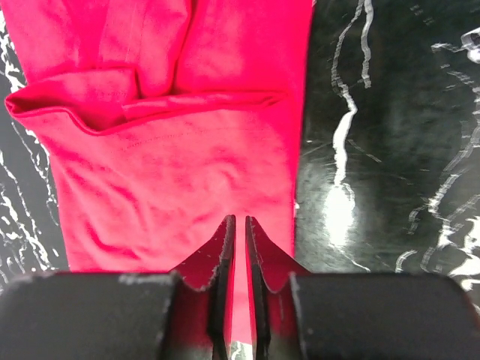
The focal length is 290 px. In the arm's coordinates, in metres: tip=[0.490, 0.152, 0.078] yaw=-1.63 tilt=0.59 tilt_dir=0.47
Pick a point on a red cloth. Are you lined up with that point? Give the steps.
Red cloth: at (162, 104)
Going straight down, the gripper lands at: (265, 185)
Offset right in the picture ≈ -0.065 m
Offset up in the picture ≈ 0.052 m
Picture right, in the arm's axes = (cos(yaw), sin(yaw)) = (cos(-1.63), sin(-1.63)) = (-0.059, -0.998)
Picture up, in the arm's axes = (-sin(yaw), cos(yaw)) = (0.998, -0.059)
Move = offset right · picture right + offset up · picture up = -0.065 · (-0.059, -0.998) + 0.052 · (0.998, -0.059) = (0.056, 0.062) m
New position = tip + move = (0.490, 0.152) + (0.056, 0.062) = (0.546, 0.214) m
Distance to move = √(0.056² + 0.062²) = 0.084 m
Lined up (within 0.02 m)? 0.084 ≥ 0.02, so no
